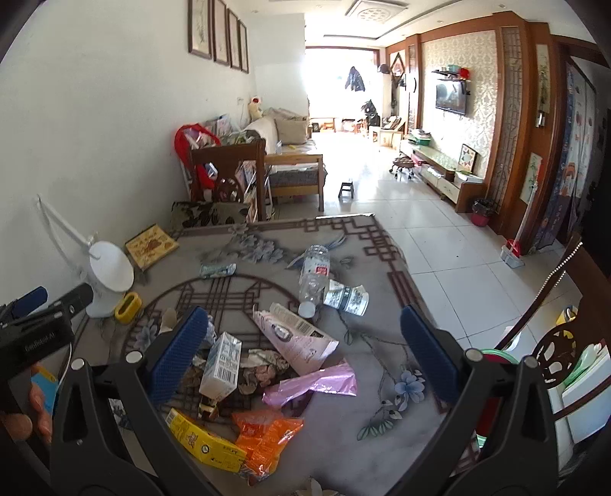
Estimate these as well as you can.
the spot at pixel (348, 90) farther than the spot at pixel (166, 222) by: 3.39 metres.
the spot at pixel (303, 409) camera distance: 0.30 metres.
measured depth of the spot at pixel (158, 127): 0.87 metres.
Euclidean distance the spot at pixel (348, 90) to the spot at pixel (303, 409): 5.50 metres.
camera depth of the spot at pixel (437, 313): 1.24 metres.
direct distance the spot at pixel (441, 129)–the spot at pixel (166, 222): 3.60 metres.
